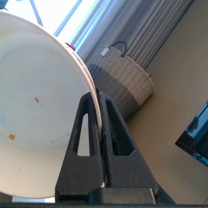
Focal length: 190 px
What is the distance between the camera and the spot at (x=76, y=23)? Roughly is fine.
1220 mm
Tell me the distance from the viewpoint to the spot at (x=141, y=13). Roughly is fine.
1245 mm
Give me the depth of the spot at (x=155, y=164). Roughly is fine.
952 mm
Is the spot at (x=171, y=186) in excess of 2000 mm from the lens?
no
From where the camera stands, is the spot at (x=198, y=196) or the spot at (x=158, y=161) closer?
the spot at (x=198, y=196)
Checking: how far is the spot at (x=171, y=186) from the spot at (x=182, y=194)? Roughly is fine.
62 mm
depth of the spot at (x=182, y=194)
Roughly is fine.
769 mm
